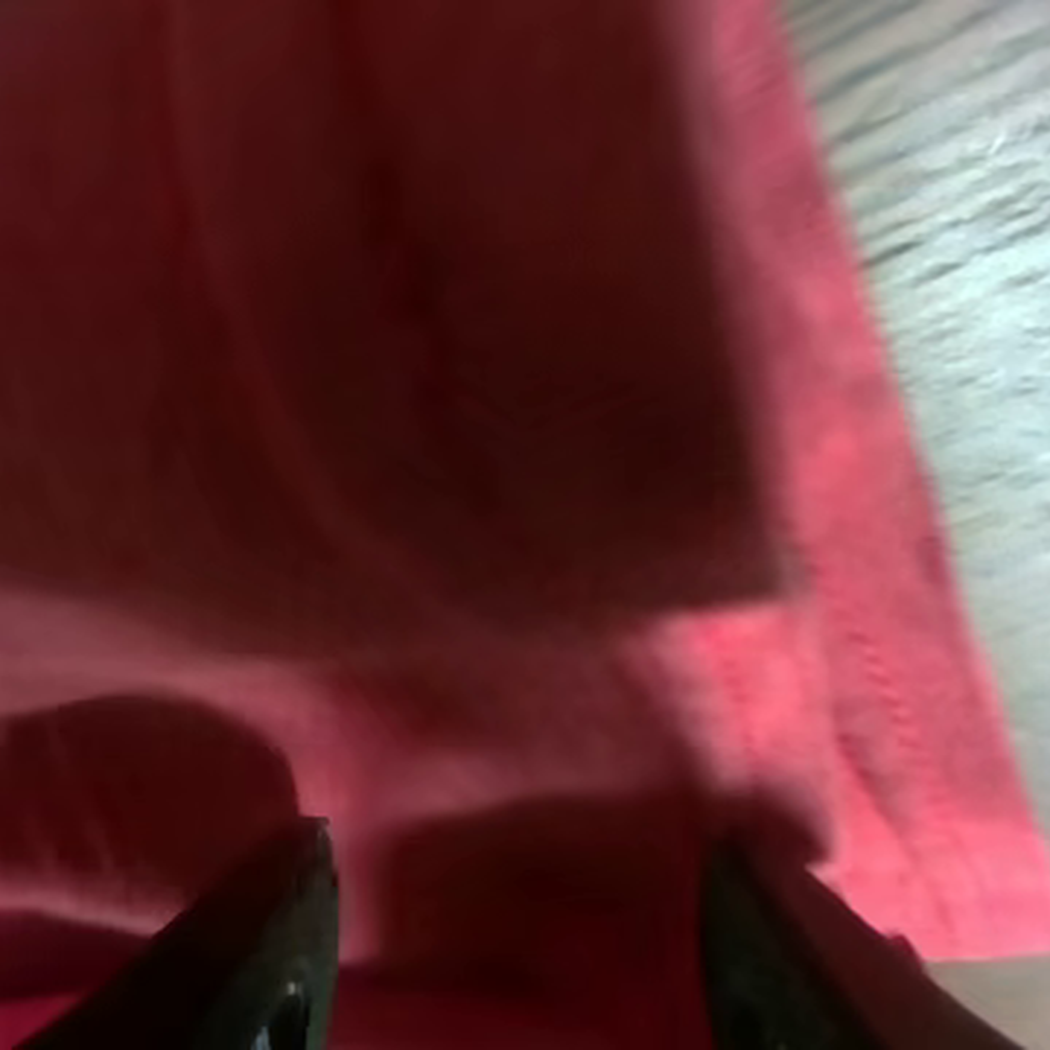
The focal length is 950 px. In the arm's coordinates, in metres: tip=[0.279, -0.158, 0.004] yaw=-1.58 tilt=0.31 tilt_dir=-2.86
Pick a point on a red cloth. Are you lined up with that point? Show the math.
Red cloth: pixel (249, 427)
Spot straight below the gripper: (505, 768)
Error right in the image ≈ -0.019 m
Error up in the image ≈ 0.045 m
Image right, in the arm's axes = (cos(yaw), sin(yaw)) = (cos(-1.58), sin(-1.58)) = (-0.009, -1.000)
Image up, in the arm's axes = (-sin(yaw), cos(yaw)) = (1.000, -0.009)
Move = error right × image right + error up × image up = -0.019 × (-0.009, -1.000) + 0.045 × (1.000, -0.009) = (0.045, 0.019) m
New position = tip + move = (0.279, -0.158) + (0.045, 0.019) = (0.324, -0.139) m
Length of the move = √(0.045² + 0.019²) = 0.049 m
Lined up (within 0.02 m)? 0.049 ≥ 0.02, so no
